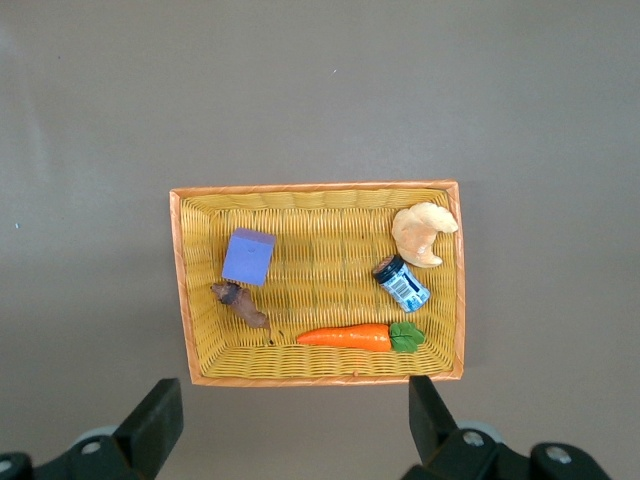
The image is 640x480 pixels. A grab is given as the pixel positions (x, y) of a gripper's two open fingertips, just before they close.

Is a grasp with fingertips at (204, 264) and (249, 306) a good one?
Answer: No

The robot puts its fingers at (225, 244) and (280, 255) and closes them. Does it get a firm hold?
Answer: Yes

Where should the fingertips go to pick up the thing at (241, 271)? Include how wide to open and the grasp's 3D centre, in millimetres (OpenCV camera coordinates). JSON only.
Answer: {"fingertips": [[224, 249], [279, 261]], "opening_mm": 80, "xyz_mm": [-101, 20, 555]}

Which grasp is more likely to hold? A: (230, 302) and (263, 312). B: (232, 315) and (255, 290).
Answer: B

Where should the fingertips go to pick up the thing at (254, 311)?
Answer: [[233, 317], [260, 297]]

